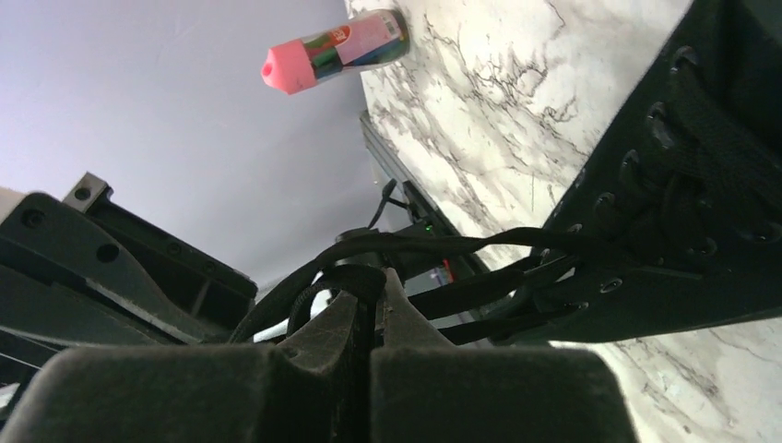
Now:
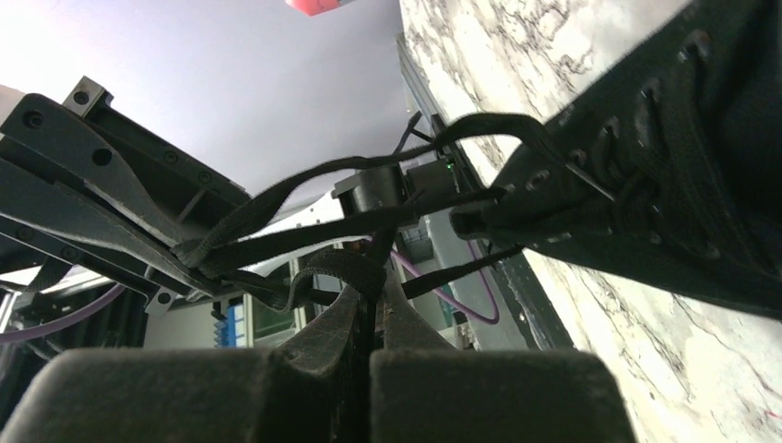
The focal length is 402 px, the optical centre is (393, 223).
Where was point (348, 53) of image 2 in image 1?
[314, 131]
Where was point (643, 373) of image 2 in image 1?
[672, 405]
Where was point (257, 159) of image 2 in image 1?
[225, 241]
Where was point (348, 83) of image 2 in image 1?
[315, 160]
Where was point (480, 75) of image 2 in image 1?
[456, 137]
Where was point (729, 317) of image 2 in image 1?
[759, 327]
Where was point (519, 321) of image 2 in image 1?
hidden
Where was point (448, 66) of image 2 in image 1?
[419, 134]
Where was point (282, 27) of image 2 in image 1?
[250, 111]
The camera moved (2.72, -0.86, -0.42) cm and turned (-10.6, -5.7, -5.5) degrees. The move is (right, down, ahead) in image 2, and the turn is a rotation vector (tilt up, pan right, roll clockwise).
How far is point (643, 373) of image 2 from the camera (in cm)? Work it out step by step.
In image 1: (672, 405)
Lens distortion: small
Without the rotation = (672, 405) rotated by (10.6, 5.7, 5.5) degrees = (697, 358)
Parallax in x = 697 - 643 = 54 px
Pixels from centre = 697 - 393 = 304 px
Depth = (focal length * move right - pixels from centre * move ahead) / parallax = (402 * 2.72 - 304 * (-0.42)) / 54 = (1093.44 - (-127.68)) / 54 = 1221.12 / 54 = 22.6 cm
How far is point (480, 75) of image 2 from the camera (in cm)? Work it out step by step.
In image 1: (456, 137)
Lens distortion: small
Without the rotation = (456, 137) rotated by (10.6, 5.7, 5.5) degrees = (515, 61)
Parallax in x = 515 - 480 = 35 px
Pixels from centre = 515 - 393 = 122 px
Depth = (focal length * move right - pixels from centre * move ahead) / parallax = (402 * 2.72 - 122 * (-0.42)) / 35 = (1093.44 - (-51.24)) / 35 = 1144.68 / 35 = 32.7 cm
